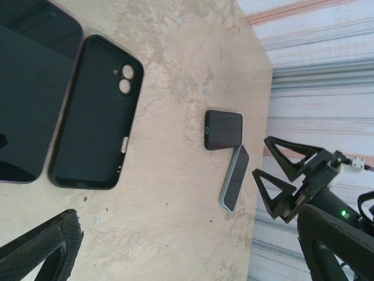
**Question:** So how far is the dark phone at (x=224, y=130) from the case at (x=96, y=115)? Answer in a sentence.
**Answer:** The real-world distance between the dark phone at (x=224, y=130) and the case at (x=96, y=115) is approximately 28.4 centimetres.

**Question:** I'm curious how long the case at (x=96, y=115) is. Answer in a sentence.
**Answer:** Along its longest axis, the case at (x=96, y=115) measures 15.2 centimetres.

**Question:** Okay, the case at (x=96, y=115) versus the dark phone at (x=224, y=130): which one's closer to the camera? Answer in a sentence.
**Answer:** Between the case at (x=96, y=115) and the dark phone at (x=224, y=130), the one closer to the camera is the case.

